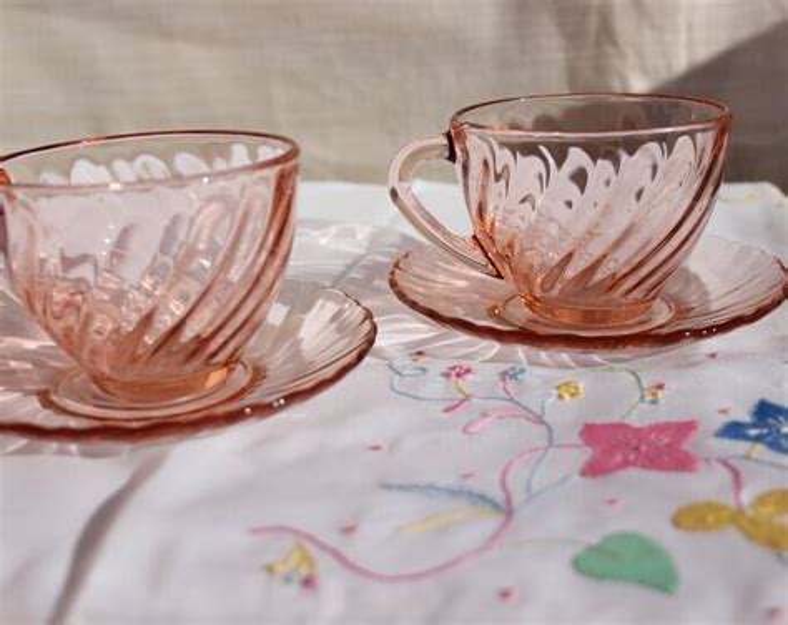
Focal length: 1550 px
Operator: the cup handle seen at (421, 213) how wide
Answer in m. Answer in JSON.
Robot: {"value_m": 0.023}
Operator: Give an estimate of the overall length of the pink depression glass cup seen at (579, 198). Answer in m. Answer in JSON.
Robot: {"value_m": 0.101}
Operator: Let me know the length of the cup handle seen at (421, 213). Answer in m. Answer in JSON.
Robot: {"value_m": 0.050}
